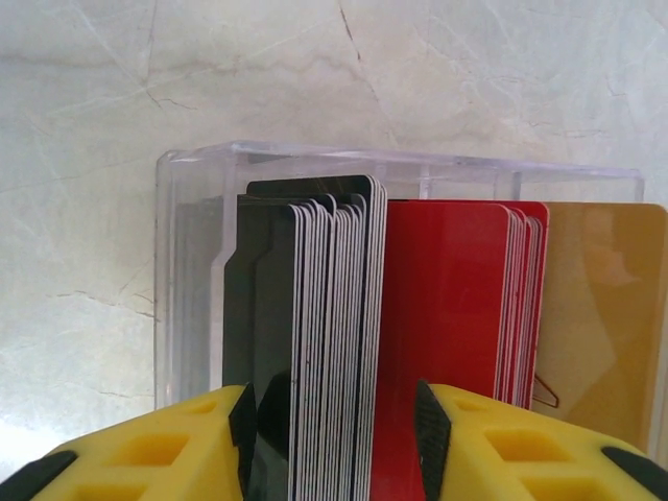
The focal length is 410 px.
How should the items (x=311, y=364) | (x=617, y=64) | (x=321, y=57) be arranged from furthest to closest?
(x=617, y=64)
(x=321, y=57)
(x=311, y=364)

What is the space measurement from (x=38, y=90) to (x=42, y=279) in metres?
0.053

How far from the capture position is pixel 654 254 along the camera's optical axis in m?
0.099

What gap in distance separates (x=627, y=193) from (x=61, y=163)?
22.6 centimetres

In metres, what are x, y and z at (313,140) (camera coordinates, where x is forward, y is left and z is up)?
(0.139, 0.005, 0.038)

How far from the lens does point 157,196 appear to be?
12.6 cm

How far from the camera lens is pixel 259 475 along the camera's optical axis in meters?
0.091

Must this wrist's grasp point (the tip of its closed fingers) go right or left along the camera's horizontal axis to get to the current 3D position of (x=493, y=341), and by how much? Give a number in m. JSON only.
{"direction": "right", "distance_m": 0.035}

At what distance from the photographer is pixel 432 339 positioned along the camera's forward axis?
0.097 m

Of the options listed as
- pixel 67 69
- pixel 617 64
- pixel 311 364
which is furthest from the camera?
pixel 617 64

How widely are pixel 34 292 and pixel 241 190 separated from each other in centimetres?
6.7

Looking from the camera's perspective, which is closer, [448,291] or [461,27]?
[448,291]

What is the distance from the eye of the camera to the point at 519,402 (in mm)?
99

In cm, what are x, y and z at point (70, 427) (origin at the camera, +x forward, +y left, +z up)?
(12.5, 8.0, -5.4)

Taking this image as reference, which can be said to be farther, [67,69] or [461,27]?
[461,27]

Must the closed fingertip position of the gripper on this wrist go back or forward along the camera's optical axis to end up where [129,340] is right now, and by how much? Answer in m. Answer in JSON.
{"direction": "forward", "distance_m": 0.035}

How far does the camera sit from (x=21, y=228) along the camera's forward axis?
11.6 centimetres

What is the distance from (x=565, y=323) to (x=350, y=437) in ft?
0.219

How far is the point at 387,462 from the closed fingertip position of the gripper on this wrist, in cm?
2.2

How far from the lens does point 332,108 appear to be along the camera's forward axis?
0.140m

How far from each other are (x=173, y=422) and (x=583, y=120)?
19.2 cm

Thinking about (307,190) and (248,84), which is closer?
(307,190)

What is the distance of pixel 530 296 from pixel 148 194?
11.1cm

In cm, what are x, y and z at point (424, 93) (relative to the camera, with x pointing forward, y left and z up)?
(15.0, -3.5, 5.8)

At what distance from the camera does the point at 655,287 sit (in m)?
0.099

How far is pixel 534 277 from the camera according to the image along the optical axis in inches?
3.94

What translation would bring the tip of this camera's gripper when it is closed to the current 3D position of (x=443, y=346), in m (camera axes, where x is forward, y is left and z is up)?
(0.003, -0.025, 0.013)
